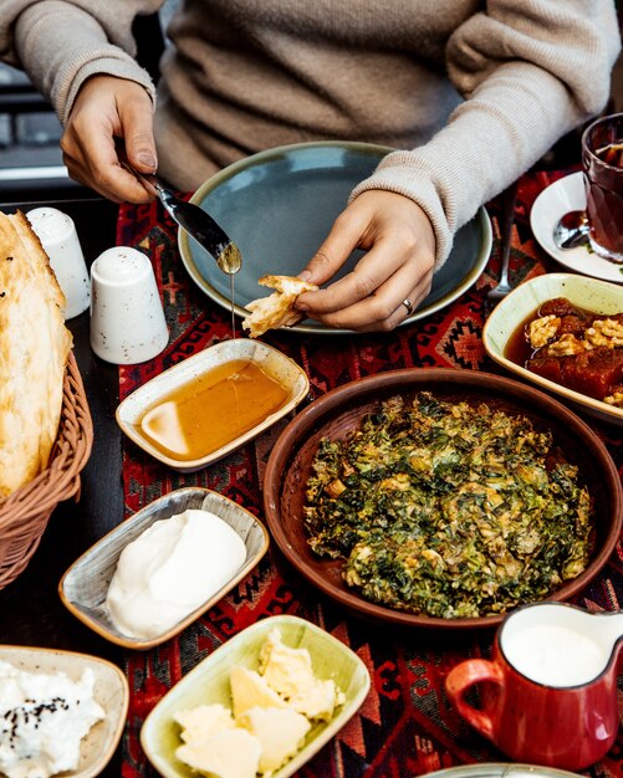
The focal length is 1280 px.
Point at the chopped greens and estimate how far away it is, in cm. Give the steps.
Position in the image: (449, 508)
Edges: (307, 486), (591, 531)
Span in the image = sqrt((591 - 307)^2 + (531 - 486)^2) = 288 px
Physical span ≈ 18.4 cm
Depth = focal length * physical span / span in the image = 1280 * 18.4 / 288 = 81.8 cm
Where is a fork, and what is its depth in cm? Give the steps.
Position in the image: (505, 245)
Edges: (495, 305), (514, 182)
Span in the image = sqrt((514 - 495)^2 + (305 - 182)^2) = 124 px
Physical span ≈ 10.1 cm
Depth = focal length * physical span / span in the image = 1280 * 10.1 / 124 = 104.3 cm
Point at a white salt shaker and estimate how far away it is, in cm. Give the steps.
Position in the image: (126, 307)
Edges: (118, 246), (132, 363)
Span in the image = sqrt((132 - 118)^2 + (363 - 246)^2) = 118 px
Physical span ≈ 8.6 cm
Depth = focal length * physical span / span in the image = 1280 * 8.6 / 118 = 93.3 cm
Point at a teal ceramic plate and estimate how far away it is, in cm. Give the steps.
Position in the image: (302, 219)
Edges: (193, 201), (489, 244)
Span in the image = sqrt((489 - 193)^2 + (244 - 201)^2) = 299 px
Physical span ≈ 25.0 cm
Depth = focal length * physical span / span in the image = 1280 * 25.0 / 299 = 107.0 cm
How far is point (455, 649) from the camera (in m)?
0.78
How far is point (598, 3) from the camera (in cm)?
104.1
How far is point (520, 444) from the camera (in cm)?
85.6
